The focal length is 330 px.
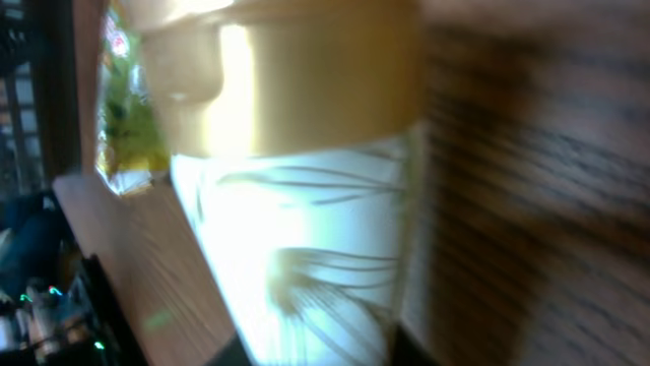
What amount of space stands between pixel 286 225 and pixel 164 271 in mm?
304

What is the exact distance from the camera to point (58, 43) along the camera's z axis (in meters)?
0.401

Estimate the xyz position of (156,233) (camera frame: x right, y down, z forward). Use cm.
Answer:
(-16.1, 5.0, 32.0)

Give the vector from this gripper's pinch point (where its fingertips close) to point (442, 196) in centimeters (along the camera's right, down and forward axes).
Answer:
(4.5, -2.9, 2.8)

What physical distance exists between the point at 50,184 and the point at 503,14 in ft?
1.895

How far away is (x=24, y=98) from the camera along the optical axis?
399 millimetres

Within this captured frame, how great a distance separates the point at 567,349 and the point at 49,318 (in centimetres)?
56.1

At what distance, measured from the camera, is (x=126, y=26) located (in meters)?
0.183

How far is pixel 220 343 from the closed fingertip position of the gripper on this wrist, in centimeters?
21.4

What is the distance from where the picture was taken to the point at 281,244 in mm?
71

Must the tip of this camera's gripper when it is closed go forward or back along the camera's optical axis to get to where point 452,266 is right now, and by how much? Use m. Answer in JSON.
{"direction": "forward", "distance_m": 0.030}

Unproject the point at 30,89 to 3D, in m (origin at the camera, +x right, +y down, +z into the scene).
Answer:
(-0.357, -0.112, 0.400)

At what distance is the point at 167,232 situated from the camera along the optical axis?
302 mm

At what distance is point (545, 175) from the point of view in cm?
10.0

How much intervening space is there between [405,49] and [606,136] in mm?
66

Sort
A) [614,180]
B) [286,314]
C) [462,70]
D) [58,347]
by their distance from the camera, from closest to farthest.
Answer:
[286,314]
[614,180]
[462,70]
[58,347]

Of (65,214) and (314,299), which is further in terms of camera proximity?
(65,214)

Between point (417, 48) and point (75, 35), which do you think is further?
point (75, 35)

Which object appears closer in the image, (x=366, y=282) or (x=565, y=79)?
(x=366, y=282)

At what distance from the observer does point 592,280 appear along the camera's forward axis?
0.096 meters

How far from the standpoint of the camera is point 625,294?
0.301 feet

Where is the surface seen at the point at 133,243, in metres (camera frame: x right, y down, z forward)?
(-0.216, 0.071, 0.375)

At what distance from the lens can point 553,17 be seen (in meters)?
0.093

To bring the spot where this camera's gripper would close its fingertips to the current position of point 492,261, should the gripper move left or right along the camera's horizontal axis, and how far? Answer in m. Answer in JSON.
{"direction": "right", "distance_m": 0.060}

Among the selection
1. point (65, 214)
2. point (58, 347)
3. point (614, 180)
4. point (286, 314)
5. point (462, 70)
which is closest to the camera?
point (286, 314)

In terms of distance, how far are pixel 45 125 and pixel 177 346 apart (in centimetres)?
33.4

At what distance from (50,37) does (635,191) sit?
541 millimetres
